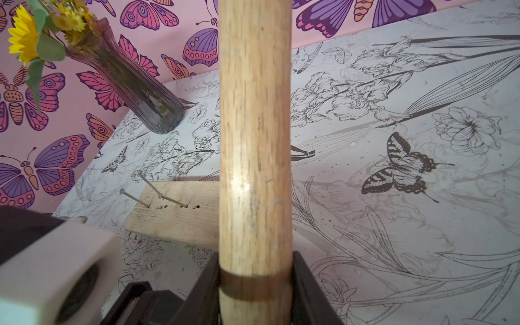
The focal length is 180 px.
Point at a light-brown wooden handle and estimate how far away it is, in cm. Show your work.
Location: (255, 241)
Edge pixels: (220, 162), (290, 162)
Size in pixels = 290 − 220 = 70 px
True size ≈ 3.2 cm
Depth = focal length × true size / size in pixels = 180 × 3.2 / 70 = 8.2 cm
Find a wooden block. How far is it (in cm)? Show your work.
Location: (166, 221)
Edge pixels: (171, 240), (173, 181)
Size in pixels = √((173 − 171)² + (240 − 181)²) = 59 px
True size ≈ 8.8 cm
Depth = focal length × true size / size in pixels = 180 × 8.8 / 59 = 26.8 cm
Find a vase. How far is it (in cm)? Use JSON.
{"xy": [158, 107], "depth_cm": 42.2}
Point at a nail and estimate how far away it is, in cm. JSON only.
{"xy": [122, 191], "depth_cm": 38.6}
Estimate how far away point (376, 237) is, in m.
0.19
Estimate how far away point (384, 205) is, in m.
0.20
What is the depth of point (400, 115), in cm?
24.7
